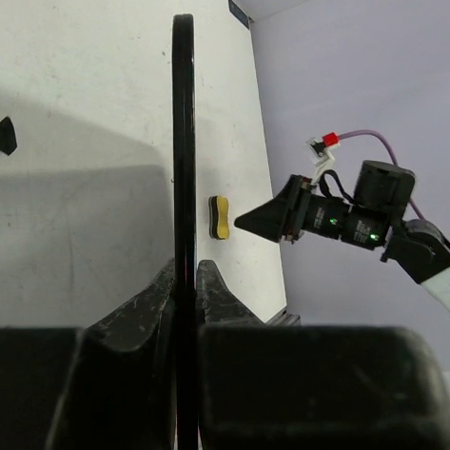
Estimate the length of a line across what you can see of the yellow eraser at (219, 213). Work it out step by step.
Real span ≈ 7.1 cm
Edges: (219, 196), (219, 239)
Span in pixels = 239 - 196 = 43 px
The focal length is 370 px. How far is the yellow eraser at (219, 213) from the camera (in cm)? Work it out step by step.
Depth = focal length × real span / span in pixels = 370 × 7.1 / 43 = 61.1 cm
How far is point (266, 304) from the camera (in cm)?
80.2
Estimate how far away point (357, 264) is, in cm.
86.1
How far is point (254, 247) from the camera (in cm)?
77.3
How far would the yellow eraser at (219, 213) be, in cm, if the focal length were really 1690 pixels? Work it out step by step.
Depth = focal length × real span / span in pixels = 1690 × 7.1 / 43 = 279.0 cm
